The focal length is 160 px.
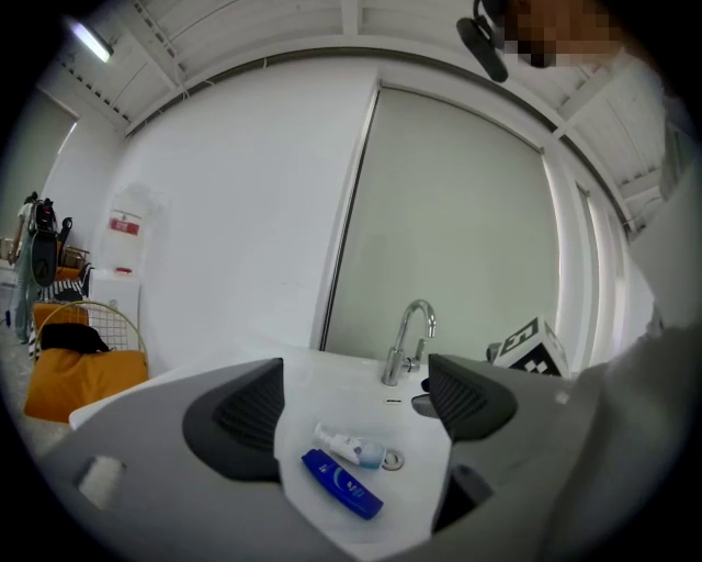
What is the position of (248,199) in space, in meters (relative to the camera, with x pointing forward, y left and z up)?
(0.529, 0.402, 0.307)

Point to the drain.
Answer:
(392,460)

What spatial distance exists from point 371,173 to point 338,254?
1.388ft

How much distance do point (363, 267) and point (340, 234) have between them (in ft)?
0.538

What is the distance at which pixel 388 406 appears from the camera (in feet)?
1.203

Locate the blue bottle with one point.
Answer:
[342, 483]

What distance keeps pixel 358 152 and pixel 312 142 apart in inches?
8.26

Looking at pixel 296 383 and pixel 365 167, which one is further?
pixel 365 167

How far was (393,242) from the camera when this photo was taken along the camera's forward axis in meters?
0.671

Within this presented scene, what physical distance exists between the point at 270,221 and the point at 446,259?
2.379 ft

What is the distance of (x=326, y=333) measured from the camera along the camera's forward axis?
0.634m

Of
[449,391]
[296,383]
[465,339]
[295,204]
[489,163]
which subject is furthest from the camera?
[489,163]

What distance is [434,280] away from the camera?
2.165 ft

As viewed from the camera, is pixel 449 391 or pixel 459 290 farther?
pixel 459 290

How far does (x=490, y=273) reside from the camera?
66.7 centimetres

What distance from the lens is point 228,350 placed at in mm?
398

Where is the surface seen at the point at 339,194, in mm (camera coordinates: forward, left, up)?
(525, 49, 290)

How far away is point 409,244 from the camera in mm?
671

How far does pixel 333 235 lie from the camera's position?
1.822 ft
